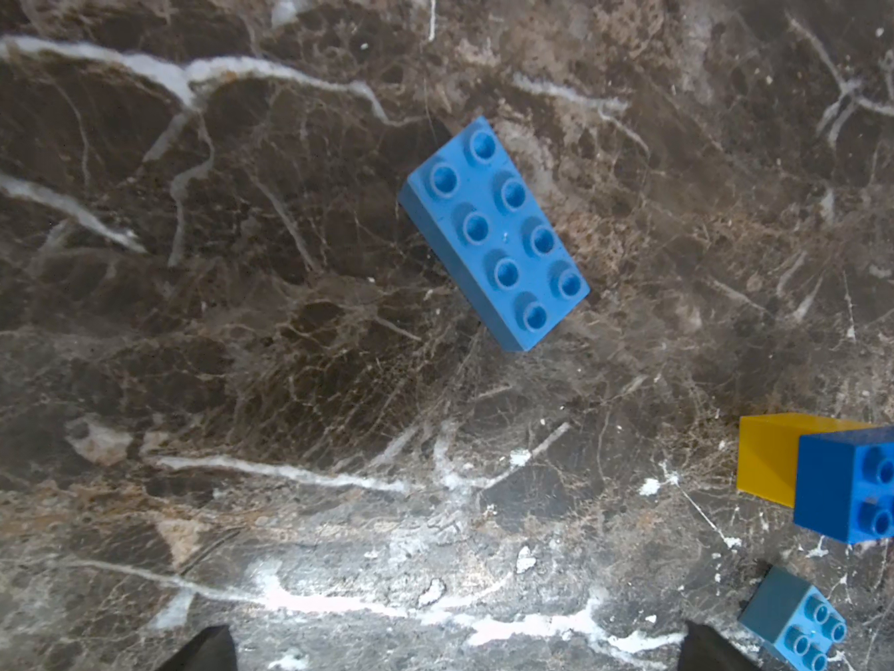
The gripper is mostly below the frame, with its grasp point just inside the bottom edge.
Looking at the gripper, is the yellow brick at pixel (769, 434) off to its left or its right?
right

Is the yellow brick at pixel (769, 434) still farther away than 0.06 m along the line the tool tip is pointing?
yes

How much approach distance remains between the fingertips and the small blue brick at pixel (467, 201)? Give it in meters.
approximately 0.088 m

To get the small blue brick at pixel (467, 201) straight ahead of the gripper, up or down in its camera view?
up

